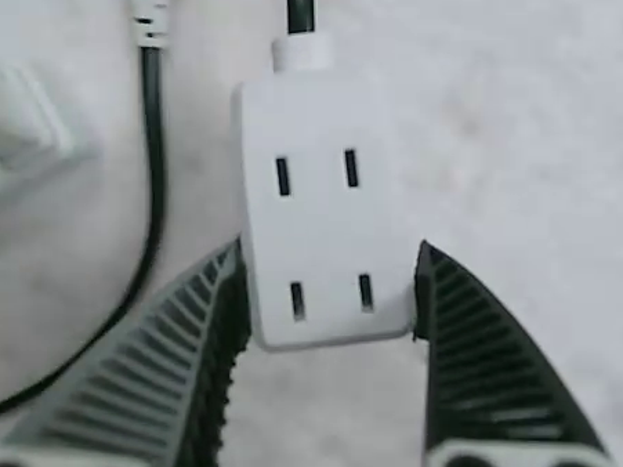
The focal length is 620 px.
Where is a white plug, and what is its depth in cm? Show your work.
Position in the image: (329, 257)
Endpoints: (302, 35), (340, 343)
Size in the image = √((340 - 302)² + (343 - 35)²) = 310 px
True size ≈ 5.5 cm
Distance from the camera = focal length · true size / size in the image = 620 · 5.5 / 310 = 11.0 cm
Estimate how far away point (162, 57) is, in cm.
16.9
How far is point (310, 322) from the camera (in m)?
0.105
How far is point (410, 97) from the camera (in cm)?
16.8
